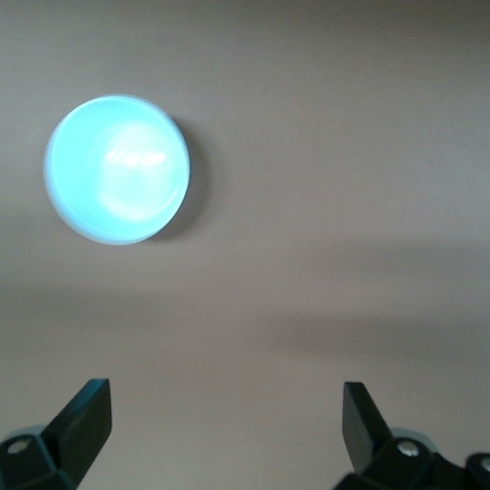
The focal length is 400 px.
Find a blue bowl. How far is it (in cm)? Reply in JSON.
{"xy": [116, 168], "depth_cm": 36.5}
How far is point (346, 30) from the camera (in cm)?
34.4
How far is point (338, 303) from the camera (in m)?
0.38
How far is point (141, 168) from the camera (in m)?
0.36
